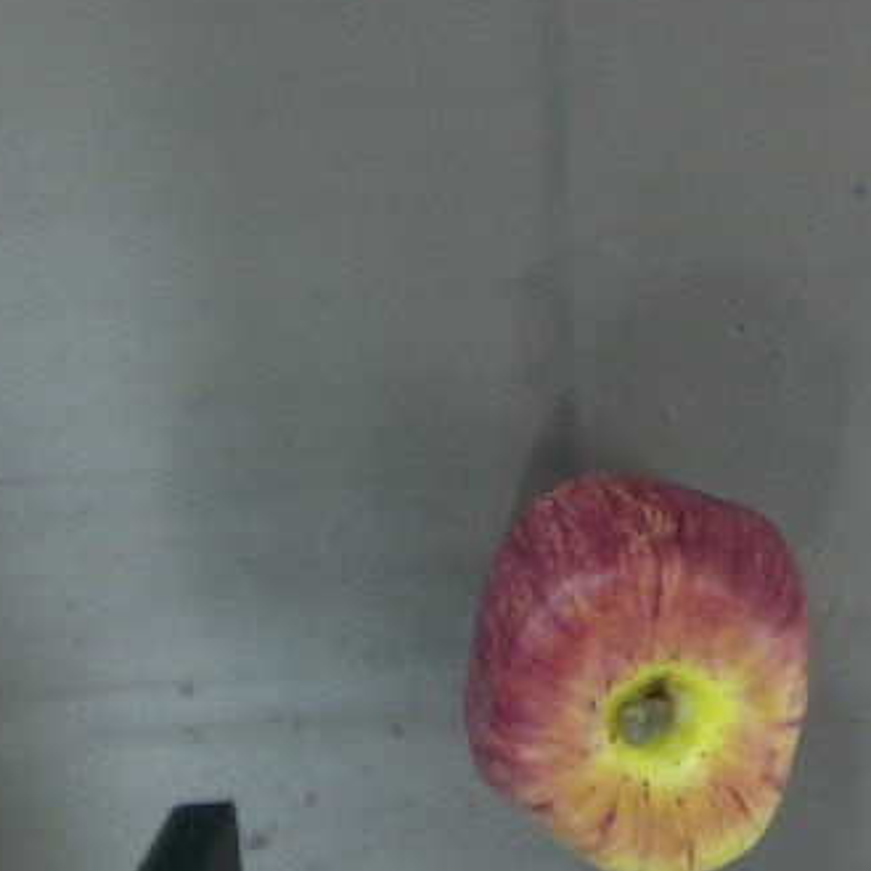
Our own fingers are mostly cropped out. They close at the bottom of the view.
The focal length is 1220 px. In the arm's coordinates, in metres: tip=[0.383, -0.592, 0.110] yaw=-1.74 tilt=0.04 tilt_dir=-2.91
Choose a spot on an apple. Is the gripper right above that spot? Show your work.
Apple: at (644, 634)
Spot straight below the gripper: (586, 705)
Offset right in the image ≈ 0.009 m
Offset up in the image ≈ 0.013 m
Image right, in the arm's axes = (cos(yaw), sin(yaw)) = (cos(-1.74), sin(-1.74)) = (-0.168, -0.986)
Image up, in the arm's axes = (-sin(yaw), cos(yaw)) = (0.986, -0.168)
Move = offset right × image right + offset up × image up = 0.009 × (-0.168, -0.986) + 0.013 × (0.986, -0.168) = (0.011, -0.011) m
Goal = tip + move = (0.383, -0.592) + (0.011, -0.011) = (0.394, -0.603) m
Distance to move = √(0.011² + (-0.011)²) = 0.016 m
Lined up (within 0.02 m)? 0.016 < 0.02, so yes
